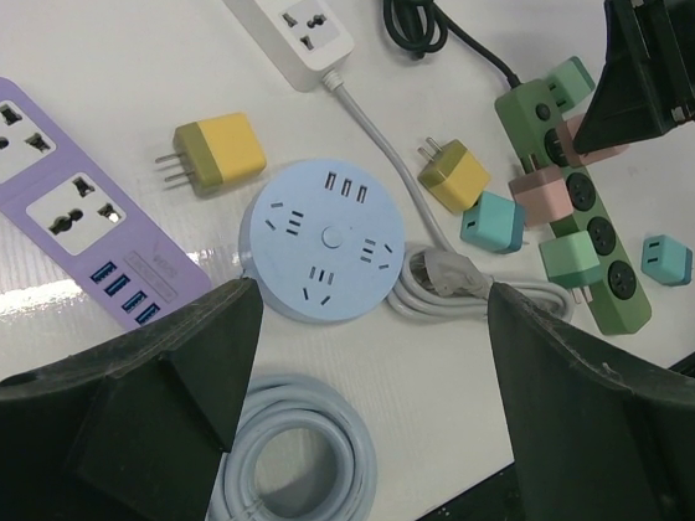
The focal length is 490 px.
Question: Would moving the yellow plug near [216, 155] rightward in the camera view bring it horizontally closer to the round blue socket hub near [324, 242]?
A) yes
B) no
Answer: A

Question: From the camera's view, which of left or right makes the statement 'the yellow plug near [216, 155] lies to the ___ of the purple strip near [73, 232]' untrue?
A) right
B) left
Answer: B

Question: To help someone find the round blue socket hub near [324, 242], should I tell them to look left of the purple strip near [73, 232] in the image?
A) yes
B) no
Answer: B

